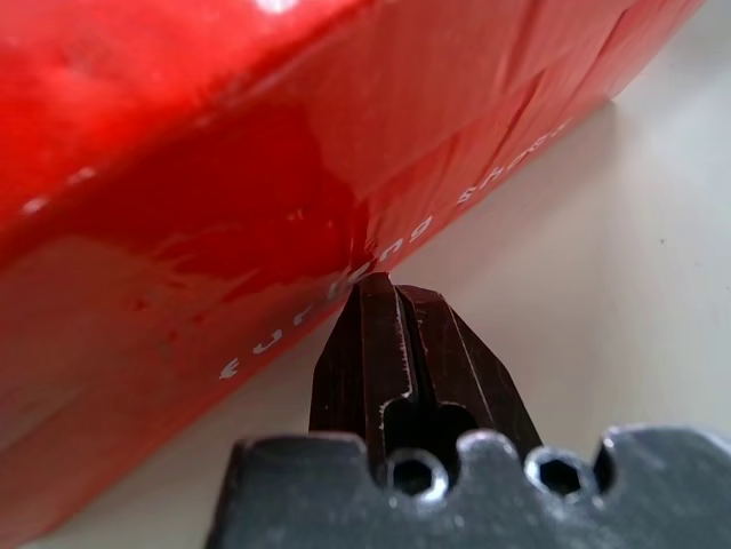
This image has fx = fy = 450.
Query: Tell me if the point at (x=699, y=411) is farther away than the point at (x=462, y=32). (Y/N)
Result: Y
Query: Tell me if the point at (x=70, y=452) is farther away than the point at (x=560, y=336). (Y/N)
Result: N
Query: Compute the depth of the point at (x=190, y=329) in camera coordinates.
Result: roughly 0.067 m
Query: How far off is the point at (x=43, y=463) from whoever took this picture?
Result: roughly 0.069 m
